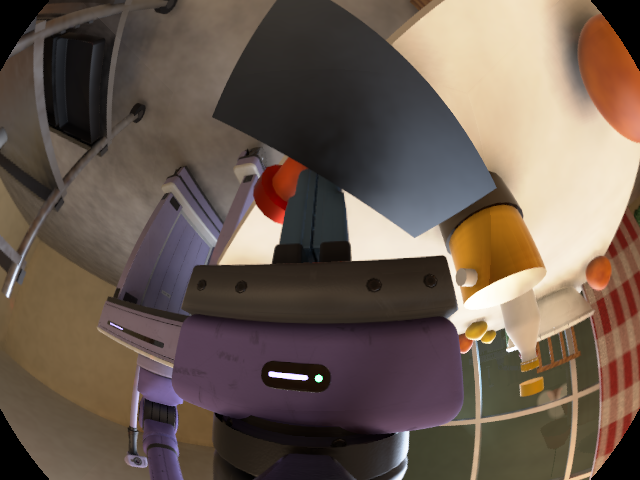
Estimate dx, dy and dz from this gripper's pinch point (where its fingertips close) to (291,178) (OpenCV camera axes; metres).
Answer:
(-0.019, -0.008, -0.004)

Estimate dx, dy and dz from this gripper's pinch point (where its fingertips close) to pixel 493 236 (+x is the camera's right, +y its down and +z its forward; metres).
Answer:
(0.150, 0.025, 0.021)

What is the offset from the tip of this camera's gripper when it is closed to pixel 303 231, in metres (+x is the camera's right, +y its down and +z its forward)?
(-0.009, 0.025, -0.040)

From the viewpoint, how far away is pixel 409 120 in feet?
0.196

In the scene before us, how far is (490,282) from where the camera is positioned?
0.455 ft

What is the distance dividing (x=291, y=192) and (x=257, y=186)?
0.025m

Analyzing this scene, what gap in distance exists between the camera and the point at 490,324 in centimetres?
85.2

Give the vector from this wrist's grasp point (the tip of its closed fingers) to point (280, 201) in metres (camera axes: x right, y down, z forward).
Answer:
(-0.027, 0.004, 0.006)

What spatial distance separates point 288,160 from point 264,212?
0.037m

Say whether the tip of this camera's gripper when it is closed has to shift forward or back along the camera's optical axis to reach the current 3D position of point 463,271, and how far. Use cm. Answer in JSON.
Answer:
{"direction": "forward", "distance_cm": 2.8}

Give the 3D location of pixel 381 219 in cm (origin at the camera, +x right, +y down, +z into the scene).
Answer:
(7.7, -2.5, 26.3)

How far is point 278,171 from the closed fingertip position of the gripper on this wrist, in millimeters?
33

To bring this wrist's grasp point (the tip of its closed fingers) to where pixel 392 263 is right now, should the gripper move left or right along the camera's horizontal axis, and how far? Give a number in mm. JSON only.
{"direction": "right", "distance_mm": 21}

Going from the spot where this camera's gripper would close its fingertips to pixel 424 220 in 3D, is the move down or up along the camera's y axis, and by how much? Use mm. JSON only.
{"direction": "down", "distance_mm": 19}

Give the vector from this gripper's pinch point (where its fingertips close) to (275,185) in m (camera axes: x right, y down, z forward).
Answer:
(-0.031, -0.007, 0.006)

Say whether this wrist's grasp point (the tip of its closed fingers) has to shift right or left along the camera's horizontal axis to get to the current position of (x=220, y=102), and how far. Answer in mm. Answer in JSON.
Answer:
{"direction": "left", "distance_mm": 35}

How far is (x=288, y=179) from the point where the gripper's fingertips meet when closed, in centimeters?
2.2

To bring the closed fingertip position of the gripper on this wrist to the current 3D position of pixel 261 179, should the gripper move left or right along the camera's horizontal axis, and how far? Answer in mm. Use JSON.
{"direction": "left", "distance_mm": 40}

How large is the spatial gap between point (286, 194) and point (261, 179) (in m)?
0.020

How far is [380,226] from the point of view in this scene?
10.79 inches
